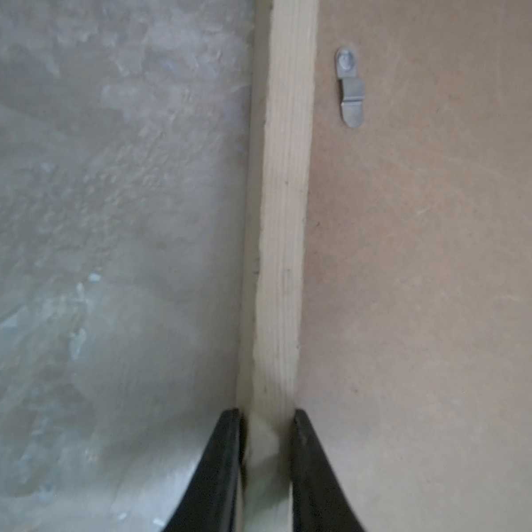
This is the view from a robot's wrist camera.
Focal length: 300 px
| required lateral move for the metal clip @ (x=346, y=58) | right |
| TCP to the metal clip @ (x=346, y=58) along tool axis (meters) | 0.06 |
